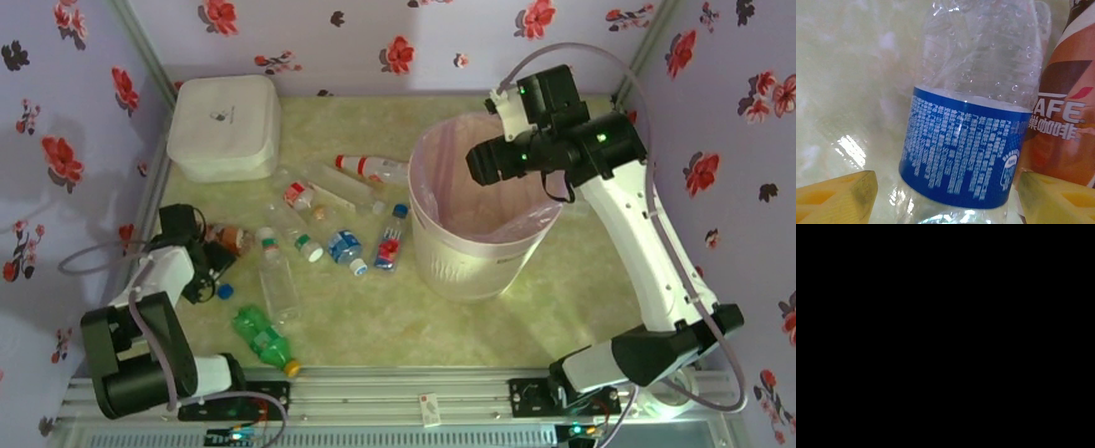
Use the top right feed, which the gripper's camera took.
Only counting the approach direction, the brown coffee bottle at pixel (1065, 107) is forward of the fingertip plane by 0.2 inches.
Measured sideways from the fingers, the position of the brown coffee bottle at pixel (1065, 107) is 2.1 inches right.
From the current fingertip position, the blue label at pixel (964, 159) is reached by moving 0.3 inches right, 0.9 inches up and 0.6 inches back.
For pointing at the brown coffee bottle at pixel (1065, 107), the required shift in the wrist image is up.
